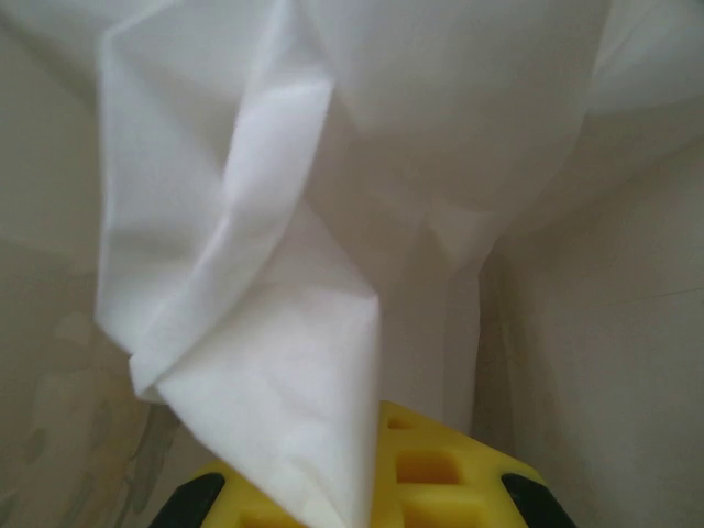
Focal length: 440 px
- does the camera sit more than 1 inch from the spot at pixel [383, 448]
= Yes
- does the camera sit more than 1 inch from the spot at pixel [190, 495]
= Yes
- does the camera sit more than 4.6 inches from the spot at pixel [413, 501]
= No
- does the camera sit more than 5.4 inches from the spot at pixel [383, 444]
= No
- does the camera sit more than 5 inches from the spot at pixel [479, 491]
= No
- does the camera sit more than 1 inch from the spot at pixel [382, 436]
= Yes
